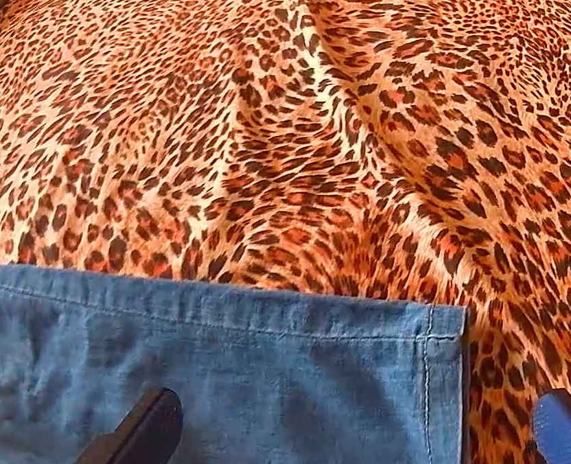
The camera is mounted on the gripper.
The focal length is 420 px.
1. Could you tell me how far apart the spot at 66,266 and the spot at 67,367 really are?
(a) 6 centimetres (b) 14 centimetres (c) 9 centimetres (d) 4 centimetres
(a) 6 centimetres
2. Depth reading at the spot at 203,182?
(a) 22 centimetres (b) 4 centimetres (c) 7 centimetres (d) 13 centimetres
(a) 22 centimetres
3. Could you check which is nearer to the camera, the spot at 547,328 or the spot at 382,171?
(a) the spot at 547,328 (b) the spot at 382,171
(a) the spot at 547,328
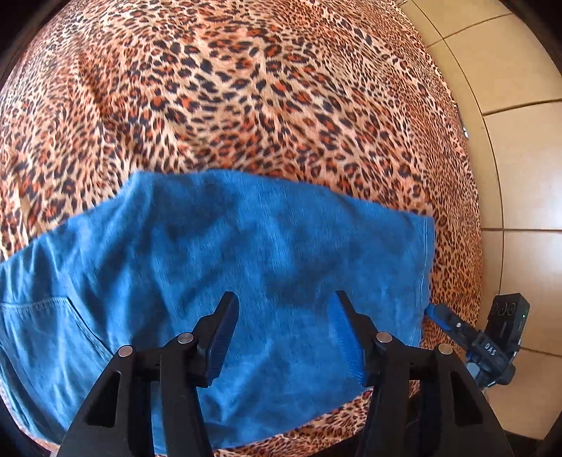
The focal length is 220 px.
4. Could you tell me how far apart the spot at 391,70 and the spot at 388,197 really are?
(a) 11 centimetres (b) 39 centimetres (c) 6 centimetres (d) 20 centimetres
(d) 20 centimetres
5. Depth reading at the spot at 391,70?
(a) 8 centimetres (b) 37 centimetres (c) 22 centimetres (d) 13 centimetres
(c) 22 centimetres
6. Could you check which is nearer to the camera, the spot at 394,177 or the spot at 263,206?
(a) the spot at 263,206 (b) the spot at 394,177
(a) the spot at 263,206
